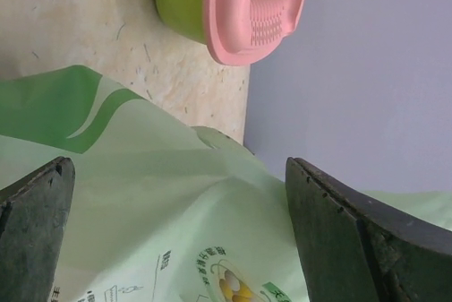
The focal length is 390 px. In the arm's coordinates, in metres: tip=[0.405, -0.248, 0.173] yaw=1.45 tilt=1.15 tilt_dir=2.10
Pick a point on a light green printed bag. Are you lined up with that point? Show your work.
Light green printed bag: pixel (178, 261)
Where the gripper would land if lowered vertically: (178, 167)
Error right in the picture ≈ -0.003 m
Error up in the picture ≈ -0.039 m
Picture right, in the arm's axes = (cos(yaw), sin(yaw)) = (cos(1.45), sin(1.45)) = (0.121, 0.993)
Picture up, in the arm's axes = (-sin(yaw), cos(yaw)) = (-0.993, 0.121)
Move = error right × picture right + error up × picture up = -0.003 × (0.121, 0.993) + (-0.039) × (-0.993, 0.121) = (0.038, -0.008) m
New position = tip + move = (0.405, -0.248) + (0.038, -0.008) = (0.443, -0.256) m
Distance to move = √(0.038² + (-0.008)²) = 0.039 m
Lined up (within 0.02 m)? 0.039 ≥ 0.02, so no
